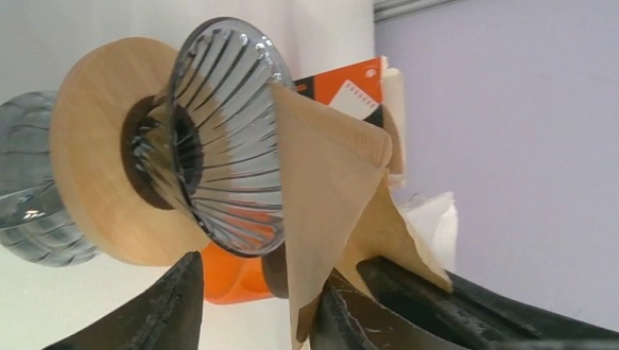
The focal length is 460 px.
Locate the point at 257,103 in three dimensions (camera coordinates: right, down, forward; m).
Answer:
(-0.029, -0.039, 0.252)

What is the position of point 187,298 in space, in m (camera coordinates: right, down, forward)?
(-0.030, 0.030, 0.106)

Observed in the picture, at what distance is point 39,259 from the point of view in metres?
0.252

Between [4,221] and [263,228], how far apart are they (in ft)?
0.410

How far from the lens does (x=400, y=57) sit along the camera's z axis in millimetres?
953

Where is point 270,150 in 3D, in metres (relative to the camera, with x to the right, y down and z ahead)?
(-0.023, -0.014, 0.260)

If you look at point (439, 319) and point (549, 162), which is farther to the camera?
point (549, 162)

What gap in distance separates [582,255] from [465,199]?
19.5cm

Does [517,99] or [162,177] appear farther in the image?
[517,99]

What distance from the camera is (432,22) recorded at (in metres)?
0.936

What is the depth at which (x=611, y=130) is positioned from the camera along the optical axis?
2.547 ft

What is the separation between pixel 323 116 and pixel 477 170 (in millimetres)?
767

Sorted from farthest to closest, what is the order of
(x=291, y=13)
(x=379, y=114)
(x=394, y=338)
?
1. (x=291, y=13)
2. (x=379, y=114)
3. (x=394, y=338)

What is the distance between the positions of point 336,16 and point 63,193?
64.3cm

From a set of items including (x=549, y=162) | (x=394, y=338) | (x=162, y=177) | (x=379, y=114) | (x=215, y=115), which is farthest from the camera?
(x=549, y=162)

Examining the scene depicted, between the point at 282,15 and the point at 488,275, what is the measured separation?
556 mm

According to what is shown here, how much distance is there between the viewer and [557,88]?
819mm

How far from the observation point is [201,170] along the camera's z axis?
25.7 centimetres

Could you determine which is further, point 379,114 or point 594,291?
point 594,291

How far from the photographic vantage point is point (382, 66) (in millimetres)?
512

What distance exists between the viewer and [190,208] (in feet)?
0.553

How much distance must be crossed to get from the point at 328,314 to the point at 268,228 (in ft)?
0.467

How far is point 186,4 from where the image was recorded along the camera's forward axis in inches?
16.77
